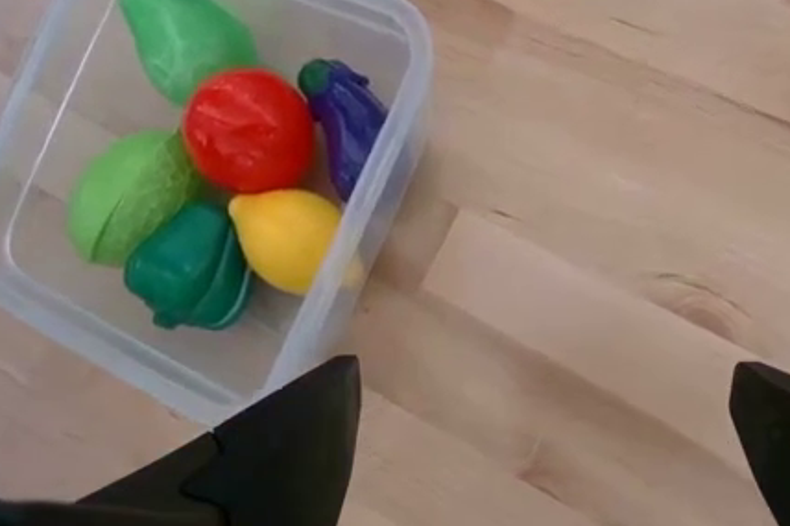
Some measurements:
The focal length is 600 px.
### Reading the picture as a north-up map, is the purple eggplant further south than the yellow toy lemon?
No.

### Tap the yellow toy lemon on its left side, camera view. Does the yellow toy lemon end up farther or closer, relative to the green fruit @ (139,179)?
Farther.

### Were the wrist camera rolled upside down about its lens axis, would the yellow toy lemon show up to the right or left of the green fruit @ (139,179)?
Left.

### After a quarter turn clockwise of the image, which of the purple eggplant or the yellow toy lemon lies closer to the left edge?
The yellow toy lemon.

